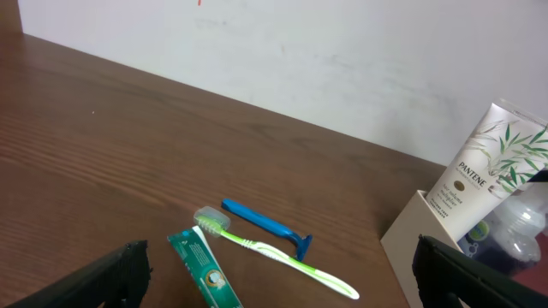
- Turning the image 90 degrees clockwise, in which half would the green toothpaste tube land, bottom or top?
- top
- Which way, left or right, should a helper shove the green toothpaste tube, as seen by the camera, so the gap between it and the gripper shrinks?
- right
